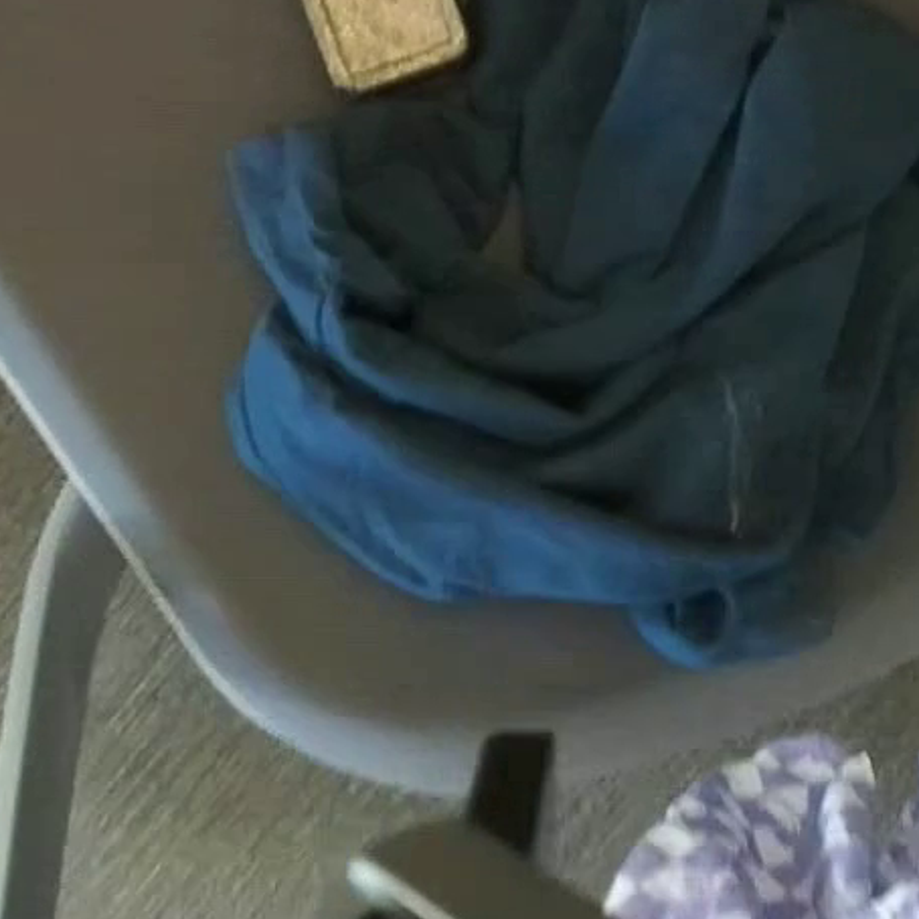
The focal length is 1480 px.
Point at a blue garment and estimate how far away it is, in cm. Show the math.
Location: (583, 426)
Endpoints: (376, 571), (859, 7)
Size in pixels = √((859 - 376)² + (571 - 7)²) = 743 px
Real size ≈ 27.3 cm
Depth = focal length · real size / size in pixels = 1480 · 27.3 / 743 = 54.4 cm
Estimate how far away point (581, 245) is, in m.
0.546
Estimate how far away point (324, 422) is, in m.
0.544
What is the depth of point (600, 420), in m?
0.557
